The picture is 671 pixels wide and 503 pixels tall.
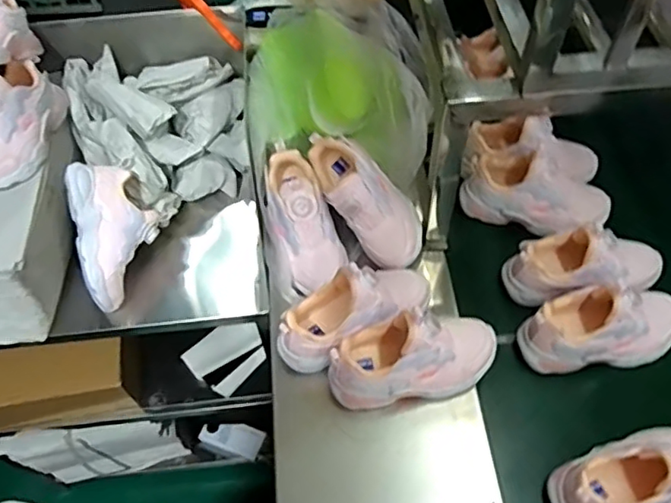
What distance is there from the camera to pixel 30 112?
0.795 metres

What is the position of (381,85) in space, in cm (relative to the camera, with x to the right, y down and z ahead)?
(6.0, -21.9, 77.1)

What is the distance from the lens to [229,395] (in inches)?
42.82

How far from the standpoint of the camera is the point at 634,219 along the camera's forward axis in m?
0.918

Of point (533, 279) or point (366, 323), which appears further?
point (533, 279)

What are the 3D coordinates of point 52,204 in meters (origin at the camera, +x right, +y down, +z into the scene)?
(-0.389, -0.064, 0.806)

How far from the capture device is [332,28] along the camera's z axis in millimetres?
849

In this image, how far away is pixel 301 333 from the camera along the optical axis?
63.7cm

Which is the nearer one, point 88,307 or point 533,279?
point 533,279

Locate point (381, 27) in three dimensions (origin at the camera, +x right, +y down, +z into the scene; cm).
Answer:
(7.3, -35.6, 92.8)

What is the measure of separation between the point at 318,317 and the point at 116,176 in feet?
1.095

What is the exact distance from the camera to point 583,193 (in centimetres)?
81.7

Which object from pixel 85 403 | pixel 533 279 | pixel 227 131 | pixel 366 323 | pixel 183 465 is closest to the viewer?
pixel 366 323

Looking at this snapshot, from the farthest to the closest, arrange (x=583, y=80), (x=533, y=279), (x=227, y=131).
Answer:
1. (x=227, y=131)
2. (x=533, y=279)
3. (x=583, y=80)

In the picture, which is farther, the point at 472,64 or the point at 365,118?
the point at 472,64

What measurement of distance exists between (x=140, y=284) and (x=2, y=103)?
11.62 inches

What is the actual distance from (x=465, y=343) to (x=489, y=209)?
0.254 m

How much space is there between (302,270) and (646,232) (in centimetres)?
55.6

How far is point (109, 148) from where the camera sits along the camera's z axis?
0.810 metres

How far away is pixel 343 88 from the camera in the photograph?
766 millimetres

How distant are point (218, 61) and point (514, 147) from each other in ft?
1.551

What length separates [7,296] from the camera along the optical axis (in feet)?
2.411

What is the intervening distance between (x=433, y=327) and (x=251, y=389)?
58.1cm
